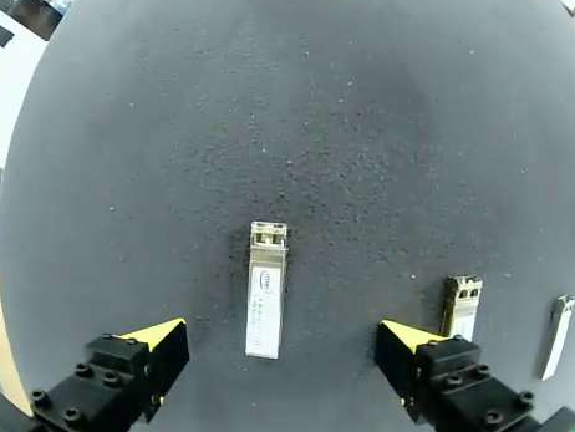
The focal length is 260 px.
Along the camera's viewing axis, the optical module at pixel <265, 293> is 3.8 in out.
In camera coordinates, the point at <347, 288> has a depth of 4.0 in.
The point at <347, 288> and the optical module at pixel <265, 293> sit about 1.3 in from each other.
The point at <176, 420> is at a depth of 4.0 in.
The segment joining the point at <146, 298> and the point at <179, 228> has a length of 1.5 in.
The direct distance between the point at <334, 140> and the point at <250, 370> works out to 4.2 in.
